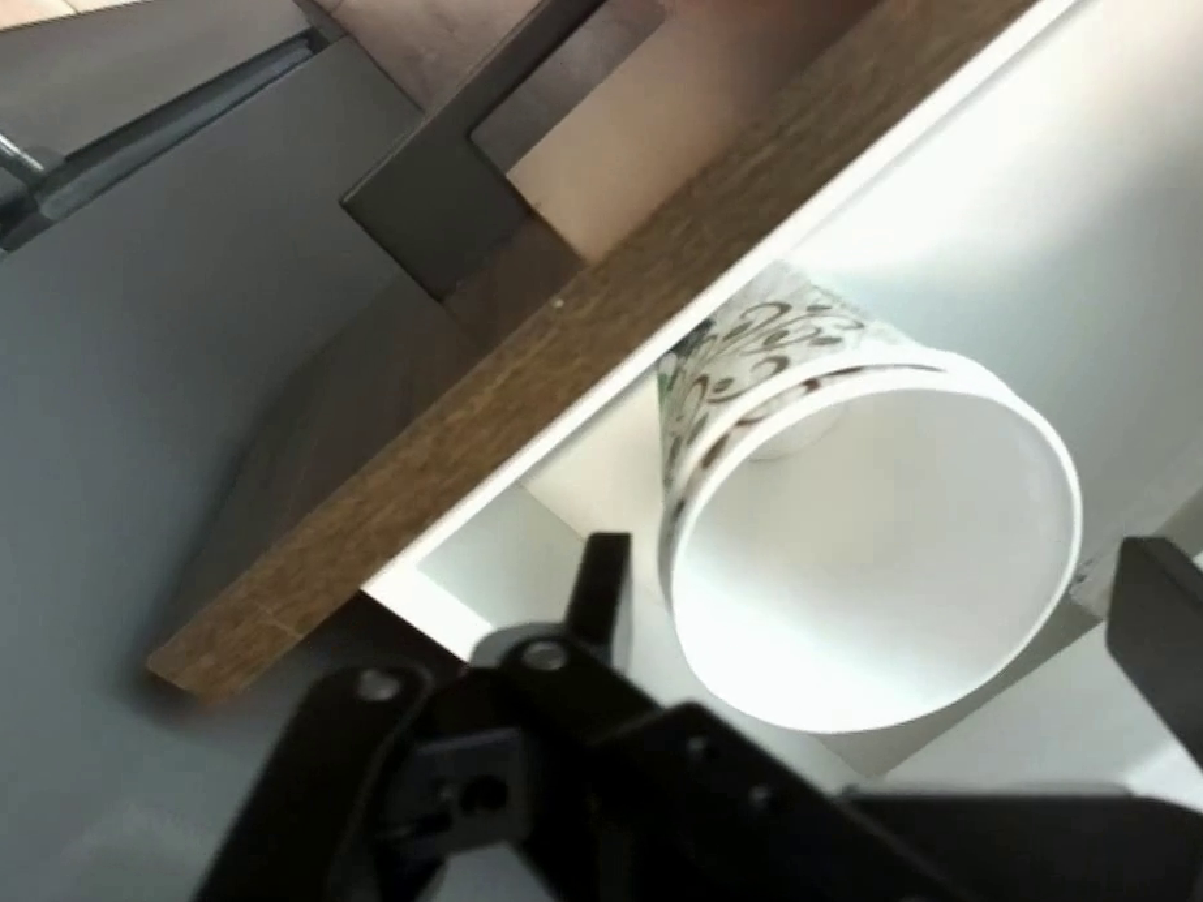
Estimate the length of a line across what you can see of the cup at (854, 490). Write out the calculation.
Real span ≈ 8.3 cm
Endpoints: (742, 709), (928, 348)
Span in pixels = √((928 - 742)² + (709 - 348)²) = 406 px
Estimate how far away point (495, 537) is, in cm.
27.3
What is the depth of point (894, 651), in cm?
21.6
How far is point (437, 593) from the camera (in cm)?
23.1
